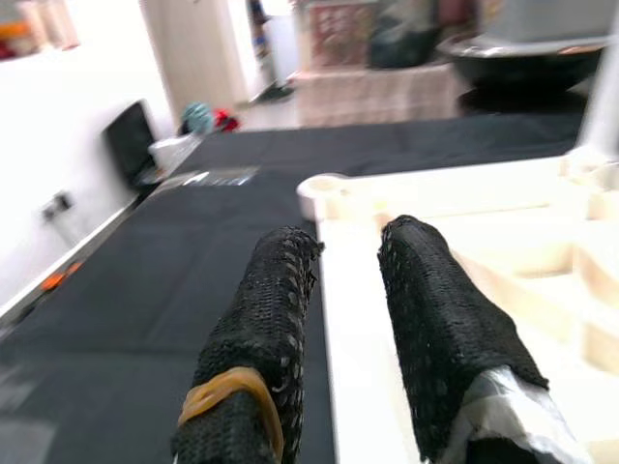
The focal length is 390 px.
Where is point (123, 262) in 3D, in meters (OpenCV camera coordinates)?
(-0.216, 0.042, 0.451)

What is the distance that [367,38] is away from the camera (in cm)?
100.2

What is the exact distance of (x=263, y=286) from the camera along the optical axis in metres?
0.071

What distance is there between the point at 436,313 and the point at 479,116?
0.882 meters

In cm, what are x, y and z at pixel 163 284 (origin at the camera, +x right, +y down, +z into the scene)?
(-15.4, 6.2, 41.1)

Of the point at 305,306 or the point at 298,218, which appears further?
the point at 298,218

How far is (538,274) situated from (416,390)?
0.330m

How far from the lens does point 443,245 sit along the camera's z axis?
0.273 feet

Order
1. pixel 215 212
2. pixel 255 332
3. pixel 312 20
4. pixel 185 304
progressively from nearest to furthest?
pixel 255 332 < pixel 185 304 < pixel 215 212 < pixel 312 20

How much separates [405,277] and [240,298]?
0.033m

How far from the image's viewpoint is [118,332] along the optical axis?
14.07 inches

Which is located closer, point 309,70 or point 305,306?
point 305,306

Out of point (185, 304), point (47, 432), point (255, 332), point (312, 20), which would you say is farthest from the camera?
point (312, 20)

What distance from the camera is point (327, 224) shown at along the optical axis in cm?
42.8

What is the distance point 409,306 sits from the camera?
7.4 cm

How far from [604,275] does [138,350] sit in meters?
0.396

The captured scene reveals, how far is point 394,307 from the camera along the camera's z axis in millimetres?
85

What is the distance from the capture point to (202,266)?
17.06 inches

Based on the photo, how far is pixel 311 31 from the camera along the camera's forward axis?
1038mm

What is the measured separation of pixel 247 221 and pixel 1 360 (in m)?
0.279

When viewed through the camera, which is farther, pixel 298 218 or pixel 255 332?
pixel 298 218

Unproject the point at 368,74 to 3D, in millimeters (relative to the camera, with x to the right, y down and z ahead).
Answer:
(154, -404, 1051)

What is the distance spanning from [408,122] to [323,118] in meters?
0.364
